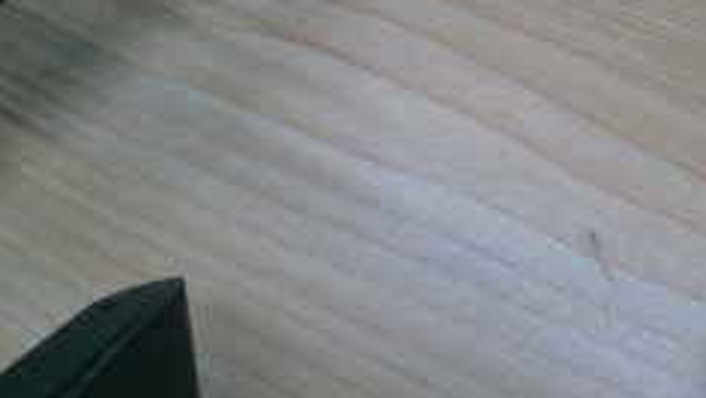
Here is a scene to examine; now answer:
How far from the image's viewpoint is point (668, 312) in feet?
0.323

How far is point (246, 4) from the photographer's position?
0.146 meters

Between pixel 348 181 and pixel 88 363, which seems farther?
pixel 348 181

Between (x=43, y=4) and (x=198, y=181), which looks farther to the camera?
(x=43, y=4)

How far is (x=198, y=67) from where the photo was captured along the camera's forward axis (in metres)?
0.137

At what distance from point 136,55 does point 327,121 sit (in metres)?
0.043

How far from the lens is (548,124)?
0.398 ft

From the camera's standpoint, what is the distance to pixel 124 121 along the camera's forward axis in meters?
0.131

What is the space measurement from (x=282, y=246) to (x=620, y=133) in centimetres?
6.6

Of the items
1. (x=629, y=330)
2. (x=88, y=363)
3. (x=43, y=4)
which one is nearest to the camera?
(x=88, y=363)

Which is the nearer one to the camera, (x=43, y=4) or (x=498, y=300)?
(x=498, y=300)

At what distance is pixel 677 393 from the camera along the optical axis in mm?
91

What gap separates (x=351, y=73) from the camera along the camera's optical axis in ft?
0.435

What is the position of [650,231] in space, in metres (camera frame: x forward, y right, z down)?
(0.107, 0.051, 0.005)

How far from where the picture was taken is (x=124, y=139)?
129mm

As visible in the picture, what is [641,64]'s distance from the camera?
12.7 cm

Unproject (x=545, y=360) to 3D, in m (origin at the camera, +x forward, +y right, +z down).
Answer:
(0.097, 0.030, 0.025)

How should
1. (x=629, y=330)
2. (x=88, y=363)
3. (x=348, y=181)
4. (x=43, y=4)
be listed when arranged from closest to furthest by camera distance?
(x=88, y=363) < (x=629, y=330) < (x=348, y=181) < (x=43, y=4)

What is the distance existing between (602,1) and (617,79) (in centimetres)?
2.2

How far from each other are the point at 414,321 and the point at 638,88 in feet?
0.216

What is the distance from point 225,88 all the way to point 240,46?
1.1 cm

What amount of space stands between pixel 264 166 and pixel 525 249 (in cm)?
4.9

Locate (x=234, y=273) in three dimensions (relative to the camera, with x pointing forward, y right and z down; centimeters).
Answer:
(11.1, -1.9, 1.3)
